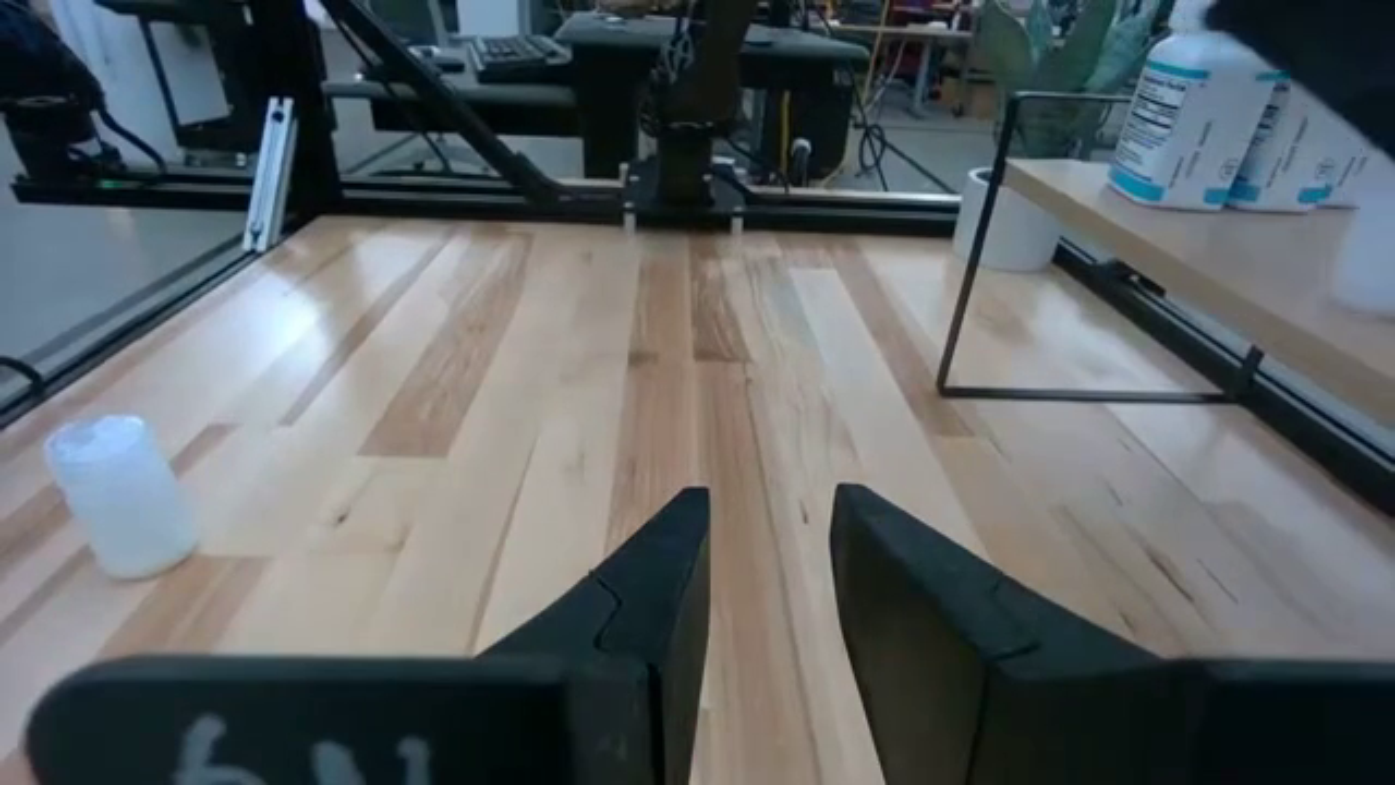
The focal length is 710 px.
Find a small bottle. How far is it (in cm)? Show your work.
Pixel: (1204, 90)
Endpoints: (1139, 87), (1253, 137)
Apparent size = √((1253 - 1139)² + (137 - 87)²) = 124 px
Real size ≈ 4.9 cm
Distance = focal length × real size / apparent size = 710 × 4.9 / 124 = 28.1 cm
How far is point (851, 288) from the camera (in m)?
0.606
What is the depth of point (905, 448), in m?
0.399
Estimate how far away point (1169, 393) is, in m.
0.470
